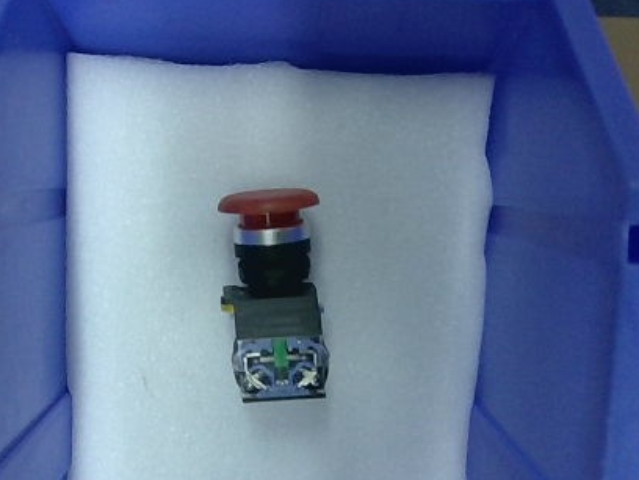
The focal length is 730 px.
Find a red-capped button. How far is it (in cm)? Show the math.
Pixel: (265, 207)
Endpoints: (223, 211), (315, 205)
Size in the image = sqrt((315 - 223)**2 + (211 - 205)**2) = 92 px
Real size ~ 3.4 cm
Depth = focal length * real size / size in the image = 730 * 3.4 / 92 = 27.0 cm
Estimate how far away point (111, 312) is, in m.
0.300
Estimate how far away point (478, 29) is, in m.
0.265
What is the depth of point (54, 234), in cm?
28.2
